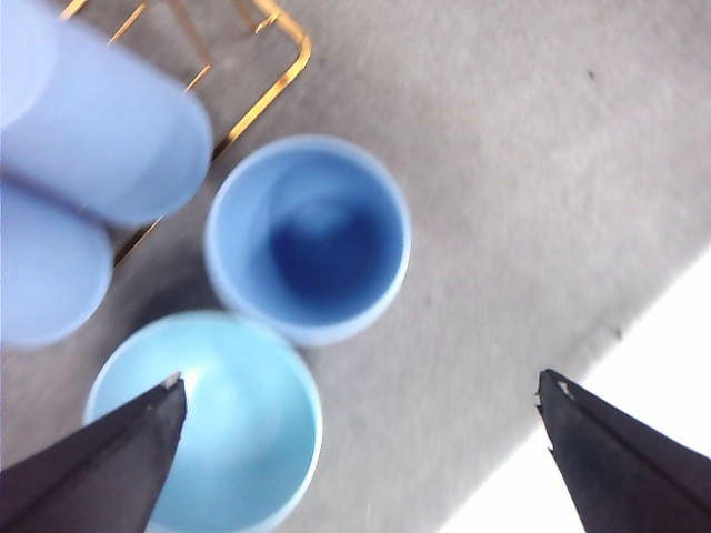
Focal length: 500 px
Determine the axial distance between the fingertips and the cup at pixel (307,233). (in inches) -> 7.6 inches.
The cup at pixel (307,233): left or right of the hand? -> Left.
